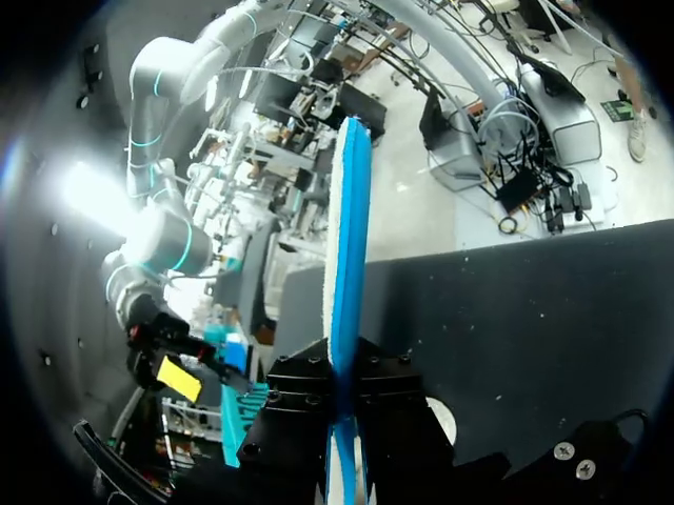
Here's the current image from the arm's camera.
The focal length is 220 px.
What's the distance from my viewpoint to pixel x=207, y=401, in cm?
120.8cm

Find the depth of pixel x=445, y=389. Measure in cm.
17.7cm

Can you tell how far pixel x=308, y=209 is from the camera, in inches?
116.7in

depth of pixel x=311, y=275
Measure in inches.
21.0in

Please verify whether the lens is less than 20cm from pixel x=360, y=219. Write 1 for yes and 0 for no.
1

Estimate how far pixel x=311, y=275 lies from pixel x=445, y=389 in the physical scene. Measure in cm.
41.0cm

